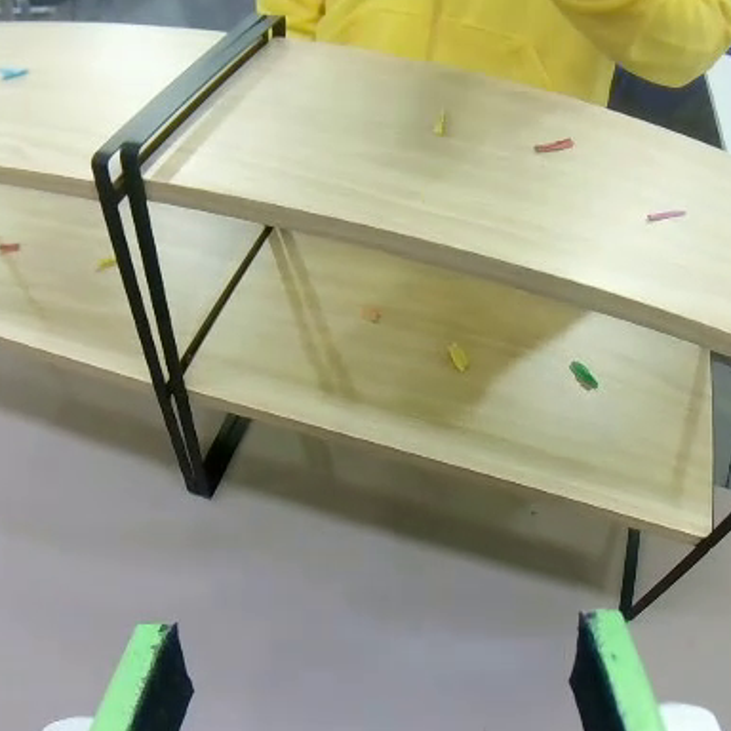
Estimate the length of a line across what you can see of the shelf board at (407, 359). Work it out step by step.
Real size ≈ 37.4 cm
Edges: (226, 308), (711, 446)
Apparent size = √((711 − 226)² + (446 − 308)²) = 504 px
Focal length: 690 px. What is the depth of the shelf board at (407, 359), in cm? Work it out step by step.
Depth = focal length × real size ÷ apparent size = 690 × 37.4 ÷ 504 = 51.2 cm
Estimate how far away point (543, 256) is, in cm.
31.5
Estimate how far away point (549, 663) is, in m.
0.555
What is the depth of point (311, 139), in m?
0.355
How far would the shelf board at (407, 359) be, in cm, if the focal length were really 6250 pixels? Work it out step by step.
Depth = focal length × real size ÷ apparent size = 6250 × 37.4 ÷ 504 = 463.8 cm
